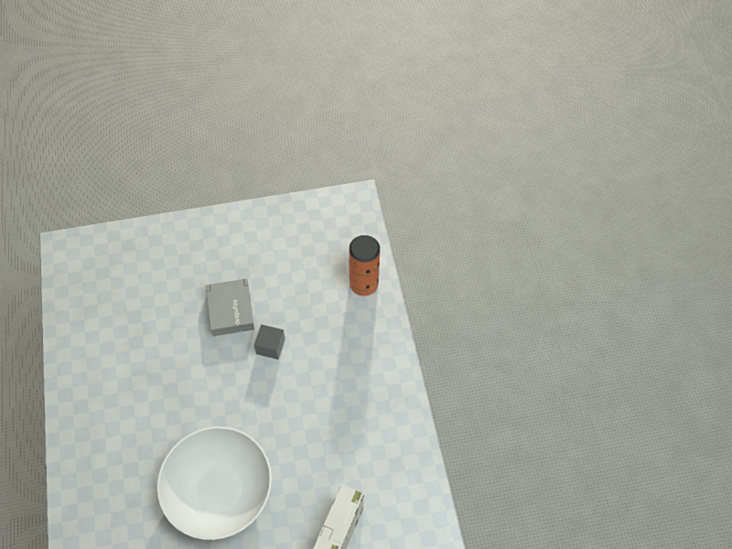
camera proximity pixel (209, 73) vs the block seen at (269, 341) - The block seen at (269, 341)
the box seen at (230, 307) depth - 1.5 meters
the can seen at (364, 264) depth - 1.5 meters
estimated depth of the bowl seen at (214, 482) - 1.4 meters
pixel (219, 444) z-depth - 1.4 meters
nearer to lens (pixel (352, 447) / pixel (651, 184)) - Pixel (352, 447)
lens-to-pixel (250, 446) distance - 1.4 meters
